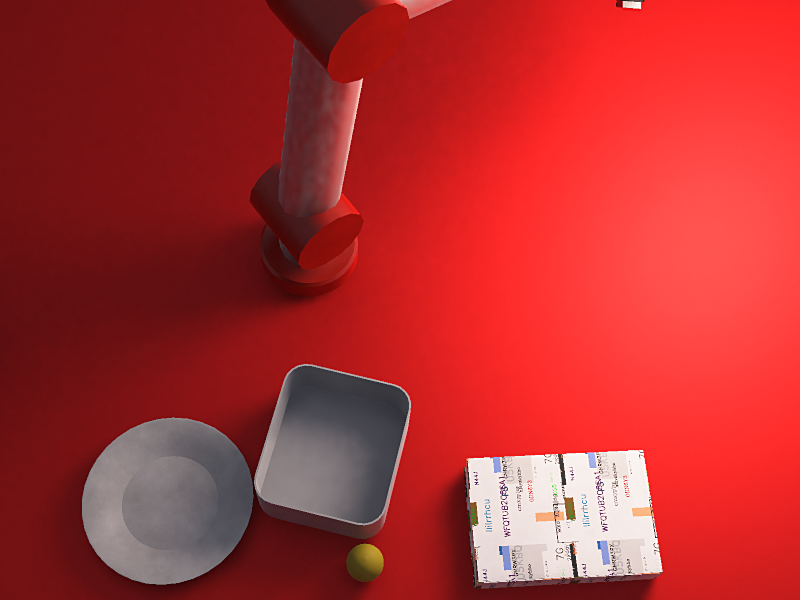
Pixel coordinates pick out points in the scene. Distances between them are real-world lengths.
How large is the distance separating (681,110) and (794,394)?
0.441m

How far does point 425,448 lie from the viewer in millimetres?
1341

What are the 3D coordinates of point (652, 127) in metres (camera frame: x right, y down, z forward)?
(0.358, -0.244, 1.555)

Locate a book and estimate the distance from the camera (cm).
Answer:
[560,519], 127.4 cm

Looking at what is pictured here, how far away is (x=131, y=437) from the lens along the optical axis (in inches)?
51.69

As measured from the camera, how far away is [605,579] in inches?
49.89

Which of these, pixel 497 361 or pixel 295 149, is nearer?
pixel 295 149

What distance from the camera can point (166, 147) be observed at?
1.510 meters

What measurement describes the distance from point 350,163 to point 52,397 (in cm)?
50.0

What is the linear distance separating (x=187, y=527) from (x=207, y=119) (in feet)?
1.886

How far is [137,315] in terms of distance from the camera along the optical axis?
4.597 ft

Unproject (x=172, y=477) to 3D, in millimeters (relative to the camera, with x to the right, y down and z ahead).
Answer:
(-271, 212, 1309)

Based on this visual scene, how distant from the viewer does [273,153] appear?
4.962 ft

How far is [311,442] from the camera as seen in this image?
1.335m

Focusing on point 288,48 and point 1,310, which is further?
point 288,48

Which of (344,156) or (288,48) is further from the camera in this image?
(288,48)

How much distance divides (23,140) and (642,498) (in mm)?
945

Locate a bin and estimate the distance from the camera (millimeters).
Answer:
[333,451], 1332 millimeters

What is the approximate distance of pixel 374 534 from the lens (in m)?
1.288
